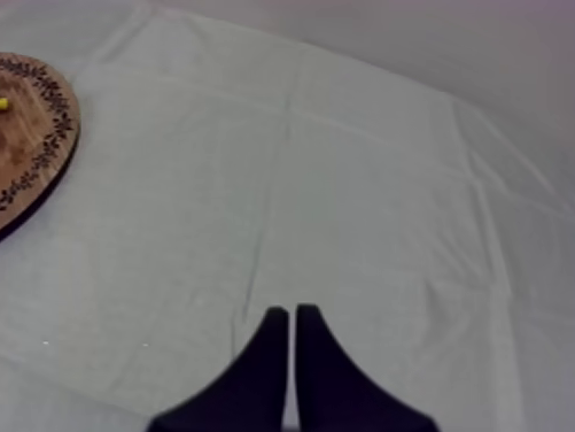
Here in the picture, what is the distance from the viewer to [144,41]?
514 millimetres

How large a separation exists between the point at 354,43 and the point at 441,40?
124mm

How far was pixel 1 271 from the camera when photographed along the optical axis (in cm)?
26.9

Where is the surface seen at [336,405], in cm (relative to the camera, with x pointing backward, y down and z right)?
(-6.4, 2.9, 0.7)

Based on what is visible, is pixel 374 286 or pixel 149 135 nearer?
pixel 374 286

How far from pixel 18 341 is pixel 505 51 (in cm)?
65.0

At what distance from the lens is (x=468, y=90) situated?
1.960 ft

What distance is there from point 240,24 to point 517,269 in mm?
483

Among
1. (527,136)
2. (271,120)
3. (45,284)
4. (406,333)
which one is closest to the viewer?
(45,284)

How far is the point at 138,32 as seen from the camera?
524 millimetres

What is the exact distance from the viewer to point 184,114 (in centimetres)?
43.1

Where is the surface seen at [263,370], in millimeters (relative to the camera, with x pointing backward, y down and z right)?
(-75, 27, -4)

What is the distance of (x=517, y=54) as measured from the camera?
1.790 feet

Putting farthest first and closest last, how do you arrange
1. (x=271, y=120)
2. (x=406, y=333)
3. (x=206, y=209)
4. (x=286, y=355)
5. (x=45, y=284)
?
(x=271, y=120) > (x=206, y=209) > (x=406, y=333) > (x=45, y=284) > (x=286, y=355)

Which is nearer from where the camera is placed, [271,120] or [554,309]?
[554,309]

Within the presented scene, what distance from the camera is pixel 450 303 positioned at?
1.102 ft

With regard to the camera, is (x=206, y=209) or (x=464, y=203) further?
(x=464, y=203)

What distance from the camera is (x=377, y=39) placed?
58.3 cm

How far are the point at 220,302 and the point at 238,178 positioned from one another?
0.126m

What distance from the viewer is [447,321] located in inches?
12.73

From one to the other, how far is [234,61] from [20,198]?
0.314 m

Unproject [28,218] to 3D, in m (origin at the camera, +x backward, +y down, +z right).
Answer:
(-0.306, 0.002, -0.203)

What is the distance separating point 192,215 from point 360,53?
0.387m
